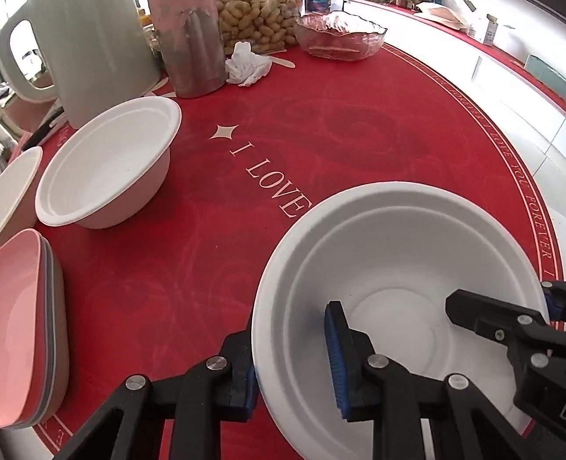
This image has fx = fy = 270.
please estimate depth for the spot at pixel (194,367)
Tell me briefly.
Answer: Somewhere near 7.4 cm.
How much is the distance from the spot at pixel (194,367) to the crumpled tissue seen at (249,63)? Tell me briefly.
Answer: approx 28.7 cm
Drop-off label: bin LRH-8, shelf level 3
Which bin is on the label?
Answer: The label says bin LRH-8.
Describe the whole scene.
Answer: A table with a red covering holds several bowls, a jug and a crumpled white tissue. Black gripper fingers are at a large white bowl in the foreground. Behind it are a clear container of what look like nuts and a clear dish.
How much distance lies between the red tablecloth seen at (223,251) and the spot at pixel (238,353), point to point? Tell me briefly.
Answer: I'd say 7.9 cm.
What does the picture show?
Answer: Black gripper fingers at a white bowl on a red-covered table, with other bowls and containers around.
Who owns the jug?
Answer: Can't tell from the photo.
